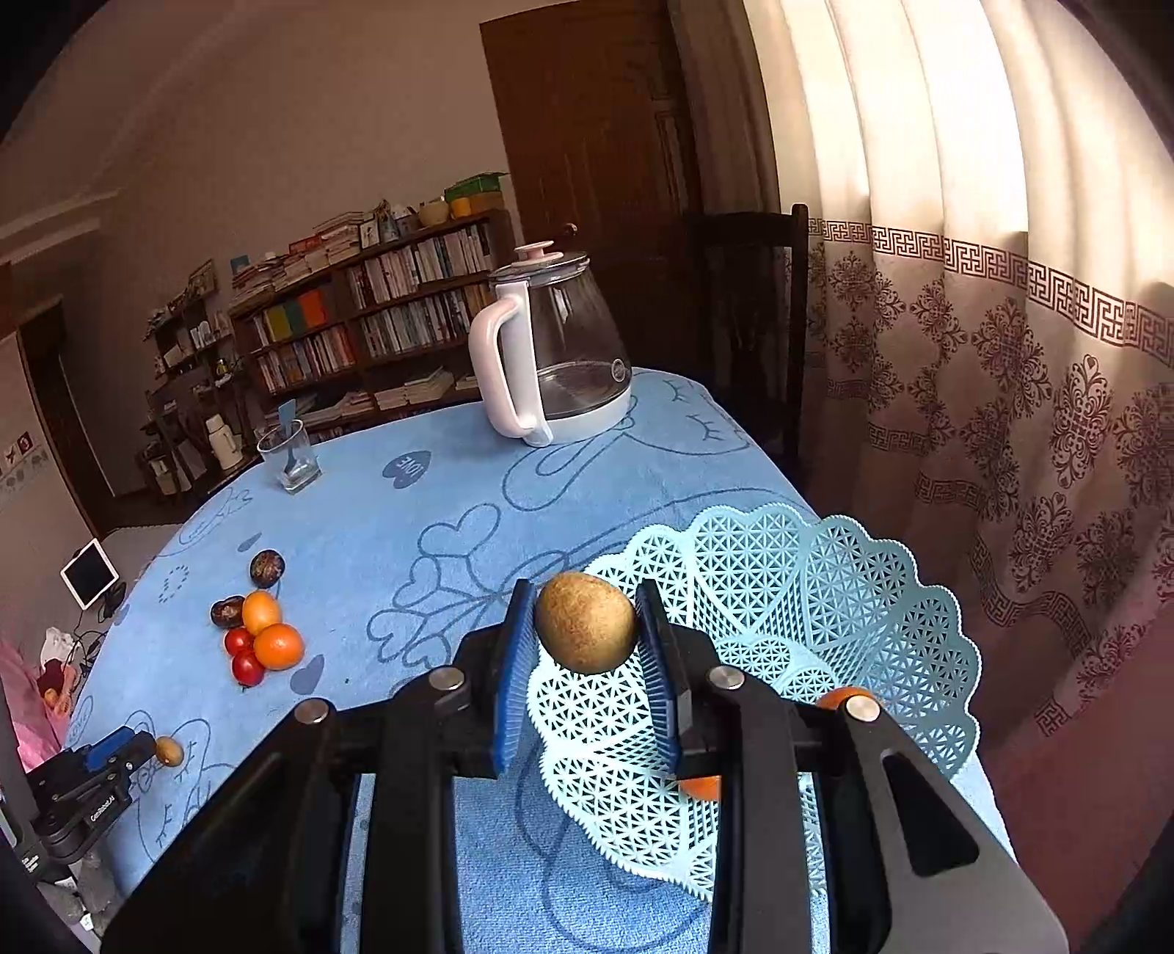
After a left-right flip of the image, is the orange fruit near (279, 647) to the left or right of the round brown fruit near (585, 617)?
right
Suppose the round brown fruit near (585, 617) and the orange fruit near (279, 647) were shifted, keeping their distances from the camera, so it looked straight through both. Which would be in front, the orange fruit near (279, 647) or the round brown fruit near (585, 617)?
the round brown fruit
Going left to right through the image, is the round brown fruit near (585, 617) the first of the round brown fruit near (585, 617) and the orange fruit near (279, 647) you would count?
no
With fake shallow focus locked on the nearest part of the scene, which of the round brown fruit near (585, 617) or the orange fruit near (279, 647) would look softer?
the orange fruit
To approach the light blue lattice basket near (813, 607), should a gripper at the image's centre head right or left in the picture?
right
